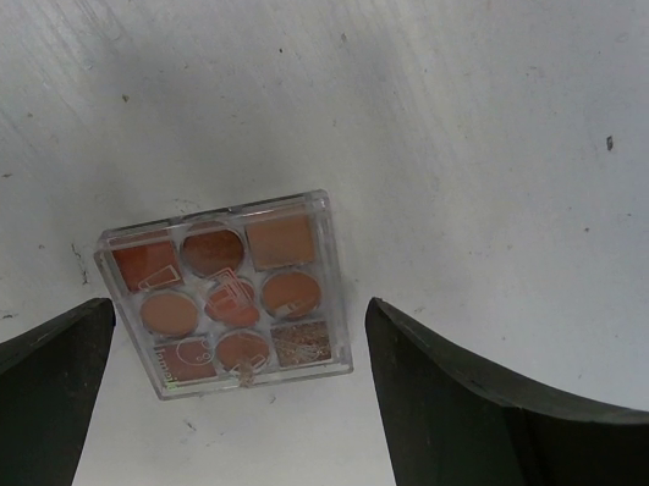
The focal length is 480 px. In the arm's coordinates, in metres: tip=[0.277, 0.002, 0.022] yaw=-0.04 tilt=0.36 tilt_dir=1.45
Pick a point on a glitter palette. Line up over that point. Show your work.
Glitter palette: at (226, 293)
Where the gripper would land: (238, 296)
Offset right in the picture ~ -0.004 m
Offset up in the picture ~ 0.001 m
Picture right, in the arm's axes = (cos(yaw), sin(yaw)) = (cos(-0.04), sin(-0.04)) = (0.999, -0.040)
Picture up, in the arm's axes = (-sin(yaw), cos(yaw)) = (0.040, 0.999)
Move = offset right * picture right + offset up * picture up = -0.004 * (0.999, -0.040) + 0.001 * (0.040, 0.999) = (-0.004, 0.001) m
Target = tip + move = (0.277, 0.002) + (-0.004, 0.001) = (0.273, 0.003) m
Distance to move = sqrt((-0.004)**2 + 0.001**2) = 0.004 m
Lined up before moving (within 0.02 m)? 0.004 < 0.02, so yes
